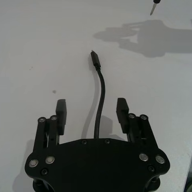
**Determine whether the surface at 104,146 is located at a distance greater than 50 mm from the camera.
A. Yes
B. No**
A.

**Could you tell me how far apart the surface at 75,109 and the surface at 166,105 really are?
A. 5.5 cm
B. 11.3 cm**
B.

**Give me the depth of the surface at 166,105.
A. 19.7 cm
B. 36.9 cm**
A.

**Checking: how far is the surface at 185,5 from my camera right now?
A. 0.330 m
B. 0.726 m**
A.

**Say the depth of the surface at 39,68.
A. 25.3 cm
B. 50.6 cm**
A.

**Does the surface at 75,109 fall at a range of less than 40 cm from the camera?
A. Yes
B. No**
A.

